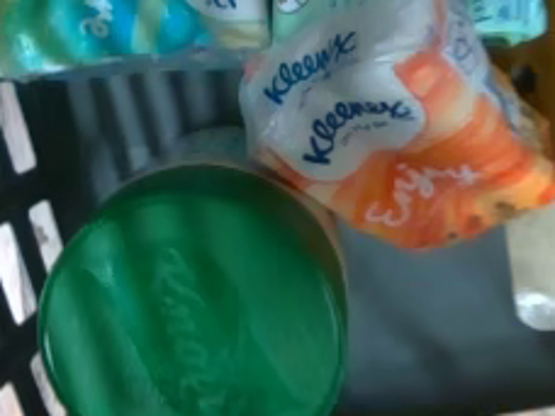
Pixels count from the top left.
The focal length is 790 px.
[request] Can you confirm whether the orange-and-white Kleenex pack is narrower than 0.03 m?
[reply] No.
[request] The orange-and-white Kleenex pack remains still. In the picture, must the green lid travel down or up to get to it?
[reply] Up.
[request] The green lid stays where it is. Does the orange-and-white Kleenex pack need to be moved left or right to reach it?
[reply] Left.
